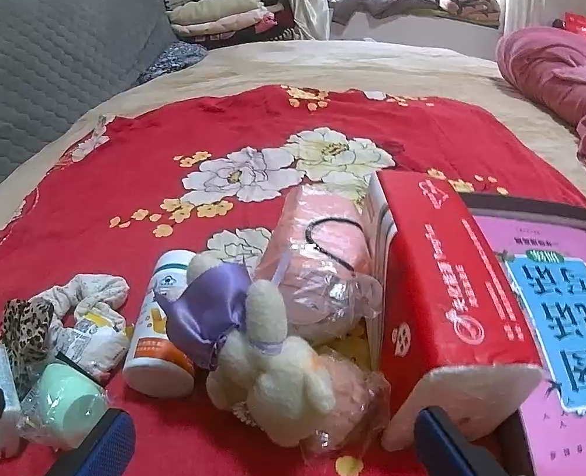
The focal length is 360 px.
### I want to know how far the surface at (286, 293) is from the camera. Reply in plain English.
The surface at (286, 293) sits about 20.7 centimetres away.

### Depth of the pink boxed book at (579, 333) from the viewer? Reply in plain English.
That's 22.5 centimetres.

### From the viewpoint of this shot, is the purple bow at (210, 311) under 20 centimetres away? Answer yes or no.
yes

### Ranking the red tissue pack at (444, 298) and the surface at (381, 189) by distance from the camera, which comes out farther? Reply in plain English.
The surface at (381, 189) is the farther one.

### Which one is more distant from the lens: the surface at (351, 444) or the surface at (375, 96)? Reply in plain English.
The farther one is the surface at (375, 96).

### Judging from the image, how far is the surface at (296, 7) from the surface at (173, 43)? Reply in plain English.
It comes to 106.5 centimetres.

